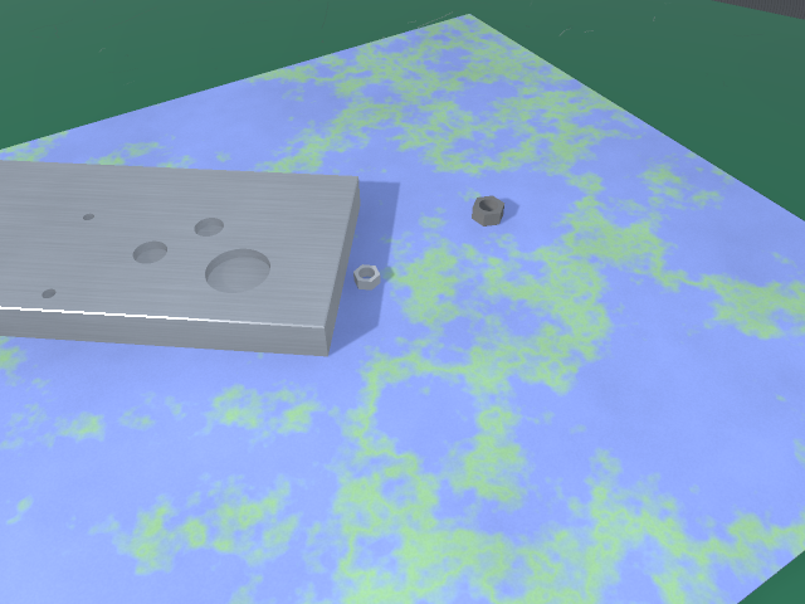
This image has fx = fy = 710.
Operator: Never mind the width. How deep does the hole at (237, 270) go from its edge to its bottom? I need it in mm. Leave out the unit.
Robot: 4
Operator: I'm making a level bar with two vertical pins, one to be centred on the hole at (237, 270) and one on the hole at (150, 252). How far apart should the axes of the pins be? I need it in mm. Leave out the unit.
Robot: 38
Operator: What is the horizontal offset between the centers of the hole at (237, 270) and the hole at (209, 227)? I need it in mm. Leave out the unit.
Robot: 31
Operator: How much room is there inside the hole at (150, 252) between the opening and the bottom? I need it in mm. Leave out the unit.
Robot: 4
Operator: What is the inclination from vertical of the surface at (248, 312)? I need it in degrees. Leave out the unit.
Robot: 90
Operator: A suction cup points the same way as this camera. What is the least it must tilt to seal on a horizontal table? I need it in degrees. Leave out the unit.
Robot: 44
